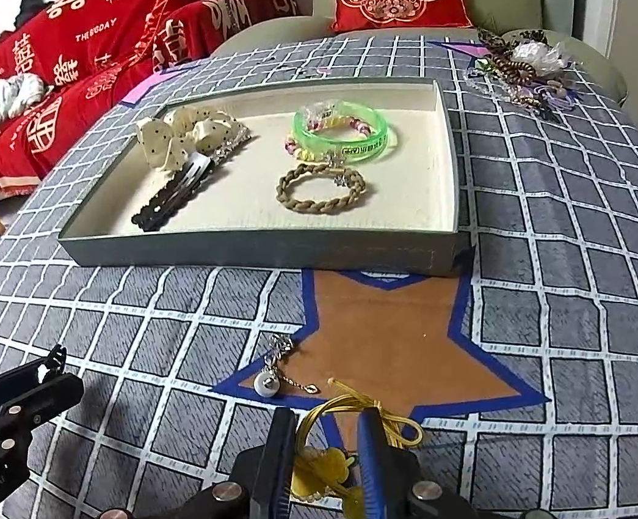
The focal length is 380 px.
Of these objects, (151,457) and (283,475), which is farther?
(151,457)

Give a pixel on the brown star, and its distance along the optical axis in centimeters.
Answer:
(383, 331), 19.0 centimeters

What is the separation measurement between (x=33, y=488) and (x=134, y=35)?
6.095 ft

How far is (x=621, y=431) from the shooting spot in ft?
0.42

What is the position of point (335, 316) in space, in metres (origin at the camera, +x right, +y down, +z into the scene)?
(0.009, 0.031, 0.202)

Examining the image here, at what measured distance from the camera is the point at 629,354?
153mm

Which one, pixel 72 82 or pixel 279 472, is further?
pixel 72 82

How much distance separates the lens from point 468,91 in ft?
1.20

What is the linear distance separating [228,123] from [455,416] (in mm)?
313

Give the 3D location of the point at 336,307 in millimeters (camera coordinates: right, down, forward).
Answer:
(9, 26, 205)

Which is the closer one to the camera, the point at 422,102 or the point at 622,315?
the point at 622,315

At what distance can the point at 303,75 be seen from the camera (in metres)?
0.45

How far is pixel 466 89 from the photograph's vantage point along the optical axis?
37.1 cm

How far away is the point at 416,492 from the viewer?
66mm

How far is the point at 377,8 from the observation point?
926mm

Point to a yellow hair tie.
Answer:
[328,469]

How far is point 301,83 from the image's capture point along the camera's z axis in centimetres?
34.6

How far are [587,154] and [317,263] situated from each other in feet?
0.91

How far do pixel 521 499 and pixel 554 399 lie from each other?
0.05 m

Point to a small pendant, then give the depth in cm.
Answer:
(268,380), 17.9 cm
